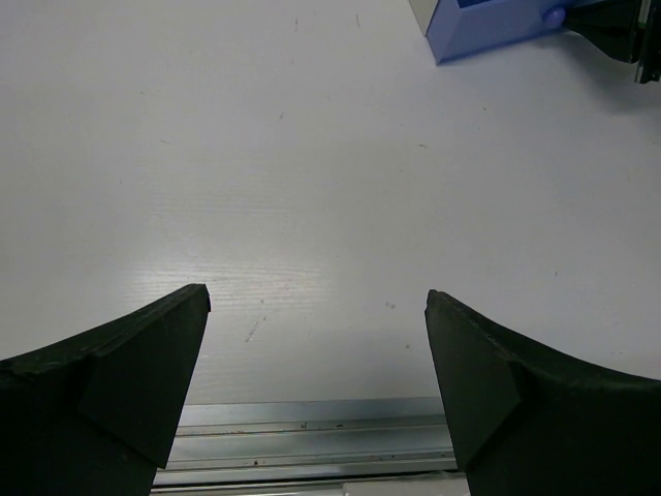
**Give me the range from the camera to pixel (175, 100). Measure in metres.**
Approximately 0.396 metres

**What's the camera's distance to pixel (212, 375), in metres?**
Approximately 0.357 metres

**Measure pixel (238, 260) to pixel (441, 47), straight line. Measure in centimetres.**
Approximately 28.6 centimetres

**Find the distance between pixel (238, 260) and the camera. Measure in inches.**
Approximately 14.7 inches

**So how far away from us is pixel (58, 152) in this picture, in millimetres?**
Approximately 384 millimetres

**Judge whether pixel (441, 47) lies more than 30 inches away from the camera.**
No

